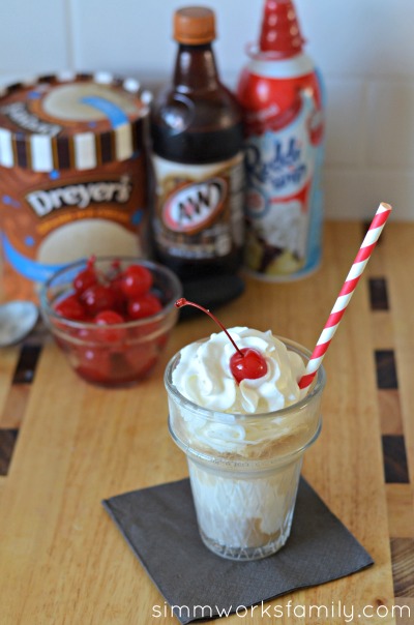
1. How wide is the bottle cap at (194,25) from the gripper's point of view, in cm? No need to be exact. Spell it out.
Three centimetres
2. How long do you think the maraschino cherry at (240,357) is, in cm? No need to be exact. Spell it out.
Six centimetres
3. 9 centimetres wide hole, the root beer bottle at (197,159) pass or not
Yes
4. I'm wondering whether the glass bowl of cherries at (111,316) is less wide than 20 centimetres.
Yes
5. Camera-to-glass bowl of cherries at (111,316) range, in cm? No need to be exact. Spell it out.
Ninety-one centimetres
